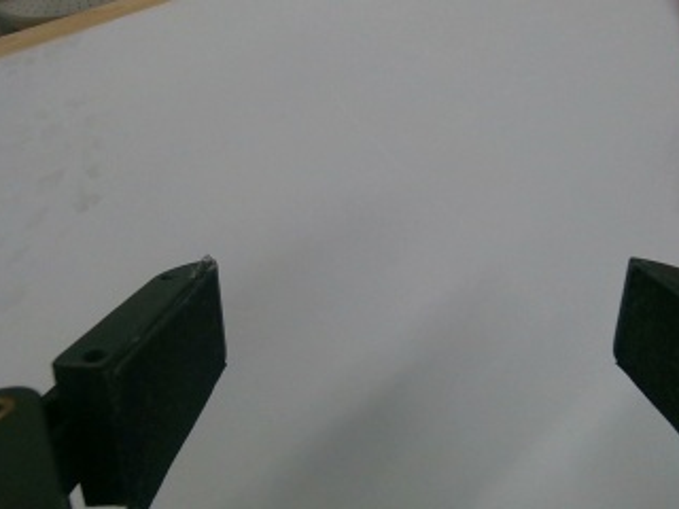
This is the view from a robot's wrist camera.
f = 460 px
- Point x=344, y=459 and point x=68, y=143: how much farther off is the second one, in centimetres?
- 11.6 centimetres
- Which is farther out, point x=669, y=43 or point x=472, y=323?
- point x=669, y=43
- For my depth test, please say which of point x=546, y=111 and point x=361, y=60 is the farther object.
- point x=361, y=60
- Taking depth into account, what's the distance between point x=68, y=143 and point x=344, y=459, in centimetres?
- 22.6 centimetres
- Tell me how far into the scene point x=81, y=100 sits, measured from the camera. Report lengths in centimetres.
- 28.4 centimetres
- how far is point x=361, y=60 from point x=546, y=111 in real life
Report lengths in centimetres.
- 11.5 centimetres
